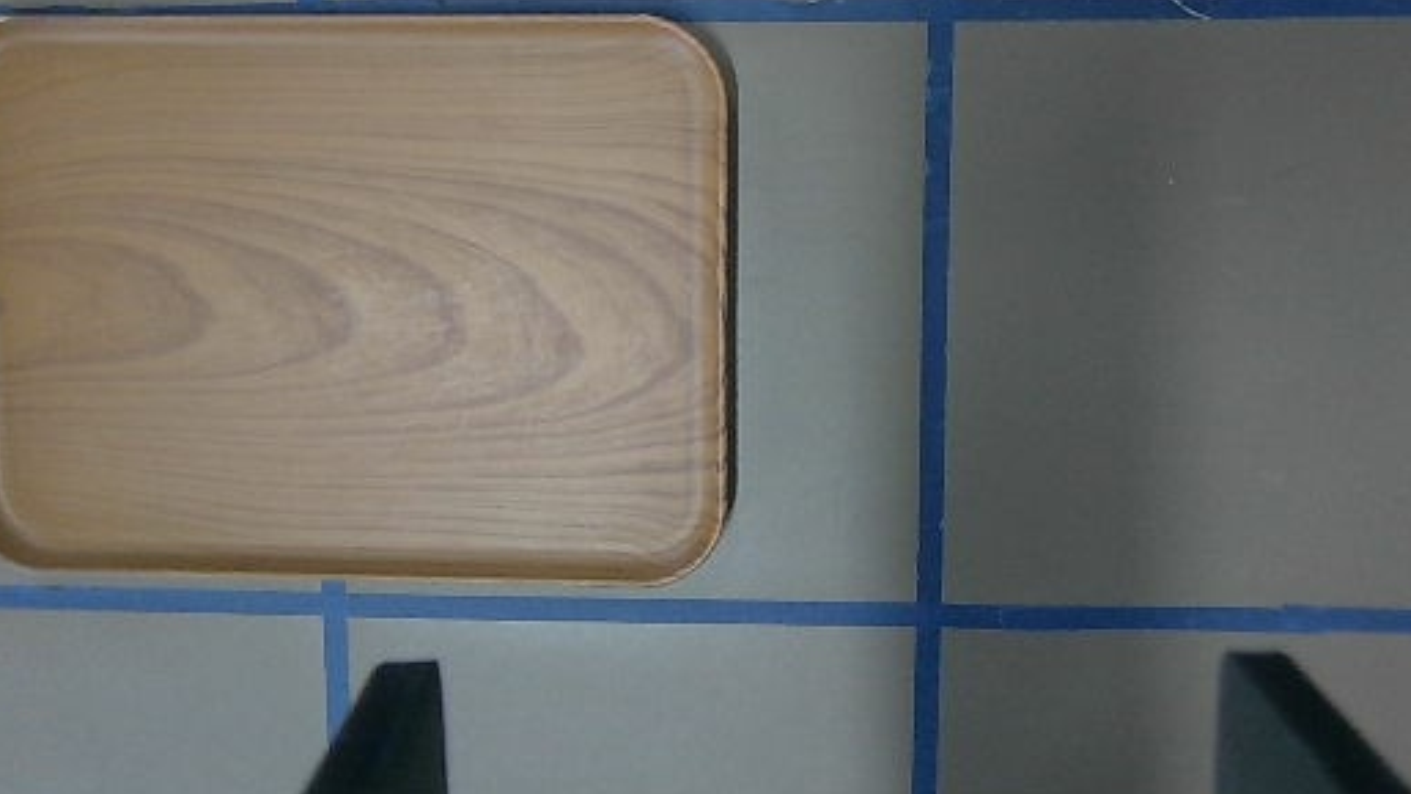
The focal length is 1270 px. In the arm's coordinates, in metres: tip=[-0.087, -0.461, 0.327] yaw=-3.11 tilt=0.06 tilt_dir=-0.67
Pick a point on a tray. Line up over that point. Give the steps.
Tray: at (336, 298)
Going straight down, the gripper lands at: (801, 312)
Error right in the picture ~ -0.186 m
Error up in the picture ~ 0.010 m
Picture right, in the arm's axes = (cos(yaw), sin(yaw)) = (cos(-3.11), sin(-3.11)) = (-1.000, -0.032)
Picture up, in the arm's axes = (-sin(yaw), cos(yaw)) = (0.032, -1.000)
Move = error right * picture right + error up * picture up = -0.186 * (-1.000, -0.032) + 0.010 * (0.032, -1.000) = (0.186, -0.004) m
Goal = tip + move = (-0.087, -0.461) + (0.186, -0.004) = (0.099, -0.465) m
Length of the move = sqrt(0.186**2 + (-0.004)**2) = 0.186 m
Already lined up (within 0.02 m)? 0.186 >= 0.02, so no
